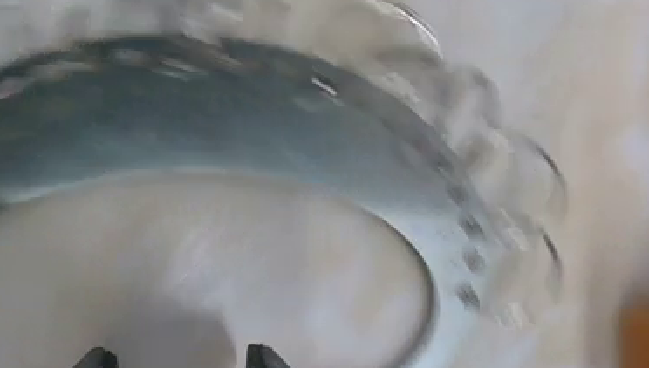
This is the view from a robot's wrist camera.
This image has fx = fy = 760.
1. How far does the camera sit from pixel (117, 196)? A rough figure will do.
15 centimetres
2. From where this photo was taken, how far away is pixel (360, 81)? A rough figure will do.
17 centimetres
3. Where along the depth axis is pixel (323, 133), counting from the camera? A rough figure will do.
16 centimetres
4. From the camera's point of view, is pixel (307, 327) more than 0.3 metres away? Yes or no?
no
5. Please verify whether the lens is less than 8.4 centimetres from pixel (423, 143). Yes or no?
no
